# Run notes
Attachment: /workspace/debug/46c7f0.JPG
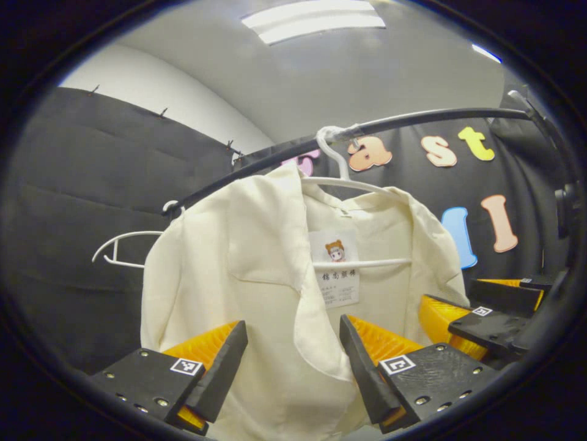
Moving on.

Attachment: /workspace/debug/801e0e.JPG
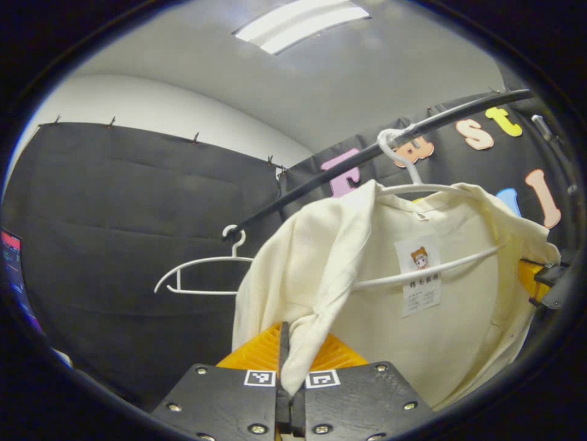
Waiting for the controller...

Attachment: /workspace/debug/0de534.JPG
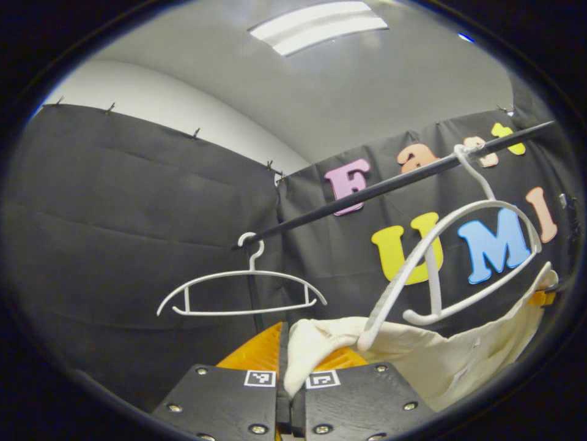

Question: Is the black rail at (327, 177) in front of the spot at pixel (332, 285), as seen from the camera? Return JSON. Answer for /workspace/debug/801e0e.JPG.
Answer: {"answer": false}

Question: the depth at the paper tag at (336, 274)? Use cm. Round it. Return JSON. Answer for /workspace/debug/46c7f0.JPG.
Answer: {"answer_cm": 20}

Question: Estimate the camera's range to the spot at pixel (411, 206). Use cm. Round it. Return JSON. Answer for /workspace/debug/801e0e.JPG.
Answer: {"answer_cm": 22}

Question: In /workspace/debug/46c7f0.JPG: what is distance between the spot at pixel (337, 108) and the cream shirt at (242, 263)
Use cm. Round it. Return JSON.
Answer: {"answer_cm": 268}

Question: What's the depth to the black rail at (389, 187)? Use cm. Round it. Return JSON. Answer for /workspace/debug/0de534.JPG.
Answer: {"answer_cm": 25}

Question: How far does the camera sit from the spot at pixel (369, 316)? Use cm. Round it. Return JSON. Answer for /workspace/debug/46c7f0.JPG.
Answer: {"answer_cm": 20}

